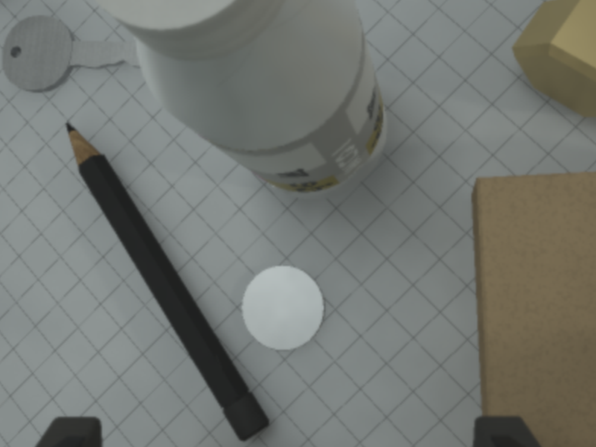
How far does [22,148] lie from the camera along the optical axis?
0.754 ft

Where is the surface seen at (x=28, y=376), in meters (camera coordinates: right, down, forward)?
(-0.088, 0.049, 0.220)

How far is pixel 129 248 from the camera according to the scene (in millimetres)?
208

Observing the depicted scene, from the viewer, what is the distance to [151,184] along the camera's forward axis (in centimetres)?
21.9

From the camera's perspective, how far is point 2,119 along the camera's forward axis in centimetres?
23.3

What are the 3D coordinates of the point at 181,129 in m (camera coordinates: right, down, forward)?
(-0.038, -0.030, 0.219)

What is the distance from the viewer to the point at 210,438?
206mm

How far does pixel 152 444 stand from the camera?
21.0 centimetres

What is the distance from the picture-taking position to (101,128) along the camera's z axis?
0.225m

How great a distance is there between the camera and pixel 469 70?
8.00 inches

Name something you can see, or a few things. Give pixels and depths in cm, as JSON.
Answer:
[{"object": "coin", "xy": [283, 307], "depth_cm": 20.4}, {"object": "bottle", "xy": [236, 17], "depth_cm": 9.7}, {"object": "pencil", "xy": [169, 291], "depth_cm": 20.4}, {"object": "key", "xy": [57, 53], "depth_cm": 22.7}]
